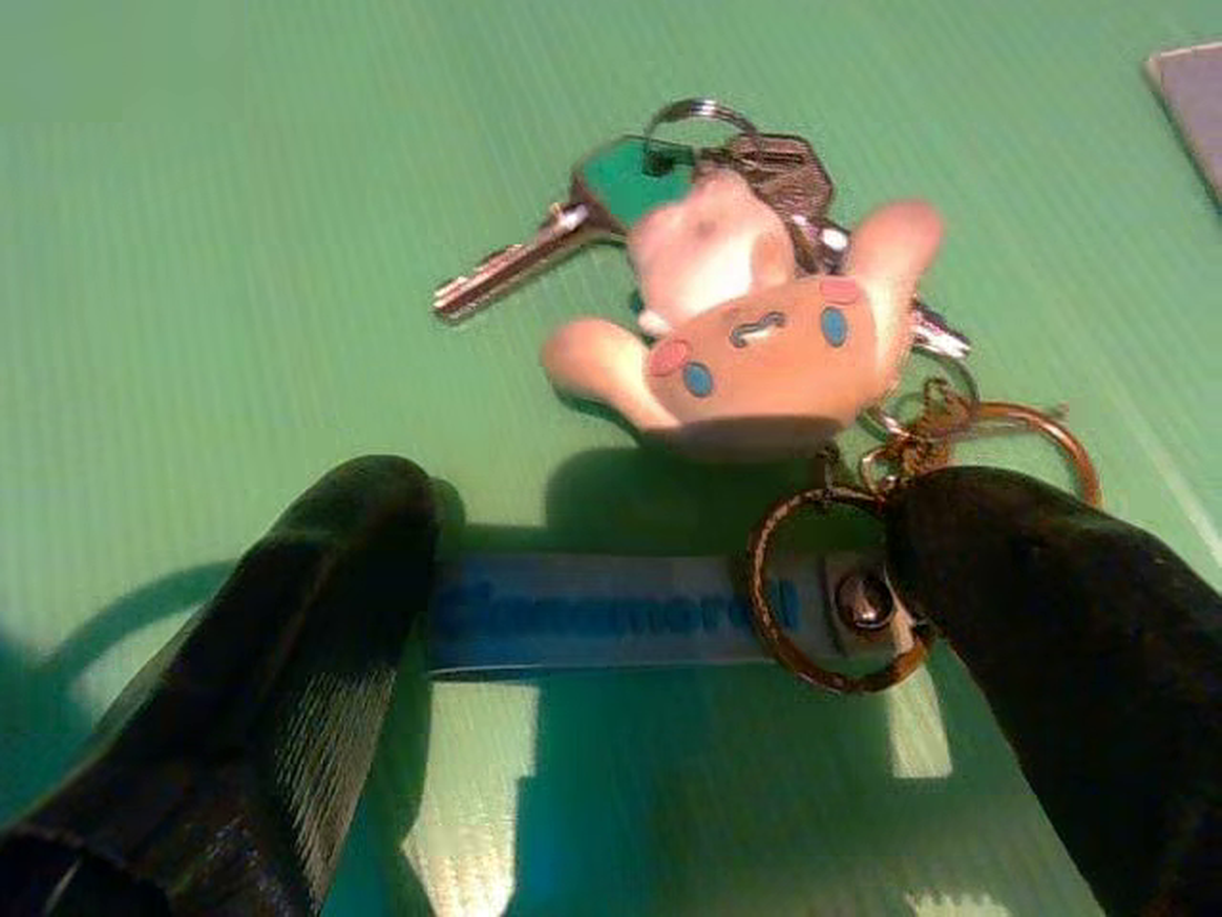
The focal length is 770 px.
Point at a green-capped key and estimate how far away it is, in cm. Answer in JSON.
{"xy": [613, 191], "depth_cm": 12.1}
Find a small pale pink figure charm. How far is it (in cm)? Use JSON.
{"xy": [760, 371], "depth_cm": 9.4}
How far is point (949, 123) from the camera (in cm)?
13.4
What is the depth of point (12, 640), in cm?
10.4
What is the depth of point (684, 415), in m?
0.098
